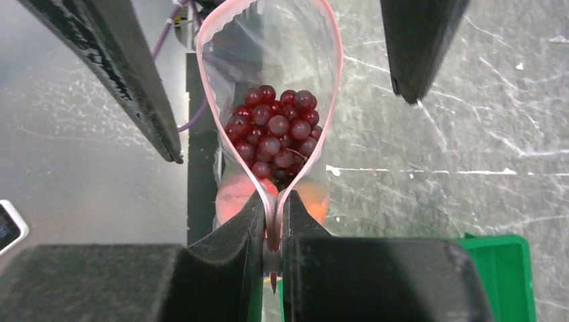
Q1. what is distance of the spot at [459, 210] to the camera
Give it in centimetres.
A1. 48.5 cm

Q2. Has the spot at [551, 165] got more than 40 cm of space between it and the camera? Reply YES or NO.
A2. YES

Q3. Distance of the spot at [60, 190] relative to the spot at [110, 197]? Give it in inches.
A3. 3.5 in

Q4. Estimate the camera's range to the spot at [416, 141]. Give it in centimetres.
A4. 48.6 cm

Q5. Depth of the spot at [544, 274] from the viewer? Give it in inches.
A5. 19.0 in

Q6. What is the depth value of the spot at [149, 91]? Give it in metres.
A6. 0.079 m

